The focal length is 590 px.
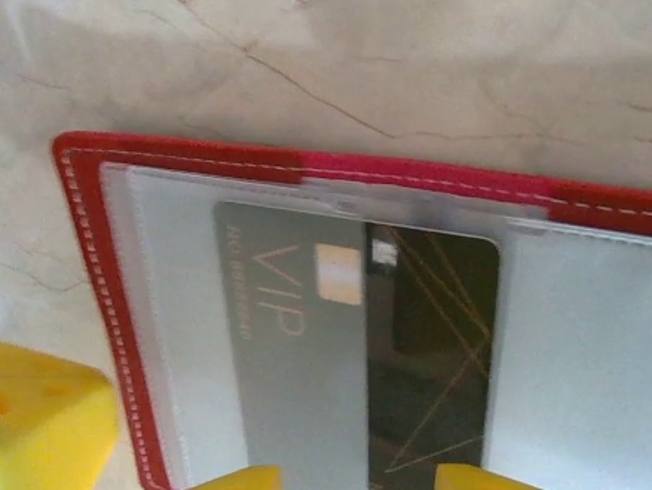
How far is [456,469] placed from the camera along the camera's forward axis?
0.084m

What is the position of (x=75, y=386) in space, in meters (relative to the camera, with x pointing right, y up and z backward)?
(-0.051, -0.029, -0.118)

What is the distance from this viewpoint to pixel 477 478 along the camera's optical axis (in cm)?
8.0

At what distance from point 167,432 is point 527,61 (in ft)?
0.406

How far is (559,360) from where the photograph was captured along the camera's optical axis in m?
0.091

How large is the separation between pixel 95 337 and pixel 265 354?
0.213 feet

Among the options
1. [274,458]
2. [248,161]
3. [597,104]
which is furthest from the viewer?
[274,458]

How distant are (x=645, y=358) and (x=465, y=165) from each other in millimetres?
40

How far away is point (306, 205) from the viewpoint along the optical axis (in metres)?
0.103

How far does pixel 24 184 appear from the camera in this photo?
0.491ft

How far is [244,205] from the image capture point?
110 millimetres

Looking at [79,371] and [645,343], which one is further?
[79,371]

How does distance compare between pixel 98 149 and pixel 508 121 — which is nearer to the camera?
pixel 508 121

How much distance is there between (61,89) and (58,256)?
4.6 centimetres

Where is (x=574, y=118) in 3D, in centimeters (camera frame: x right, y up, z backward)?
(3.6, 1.8, -8.3)

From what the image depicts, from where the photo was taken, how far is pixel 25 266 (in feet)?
0.536

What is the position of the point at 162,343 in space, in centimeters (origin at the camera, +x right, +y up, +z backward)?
(-3.9, -2.3, -13.8)

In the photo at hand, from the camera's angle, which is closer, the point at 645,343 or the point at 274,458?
the point at 645,343

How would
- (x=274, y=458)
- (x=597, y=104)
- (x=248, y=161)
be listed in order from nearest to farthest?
1. (x=597, y=104)
2. (x=248, y=161)
3. (x=274, y=458)

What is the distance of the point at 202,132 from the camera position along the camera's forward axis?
0.382ft

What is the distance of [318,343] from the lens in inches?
4.42

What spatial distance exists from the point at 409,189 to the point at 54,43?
8.4cm

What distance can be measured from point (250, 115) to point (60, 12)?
4.8 cm
